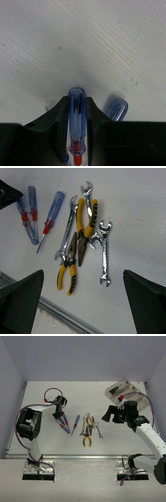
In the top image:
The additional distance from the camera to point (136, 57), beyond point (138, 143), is 5 inches.
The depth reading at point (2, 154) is 1 inch.
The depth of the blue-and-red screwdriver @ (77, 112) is 6 inches.
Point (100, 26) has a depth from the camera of 5 inches.
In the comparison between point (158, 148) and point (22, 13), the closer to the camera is point (158, 148).
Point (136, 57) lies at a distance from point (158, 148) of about 5 inches.
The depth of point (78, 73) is 6 inches.
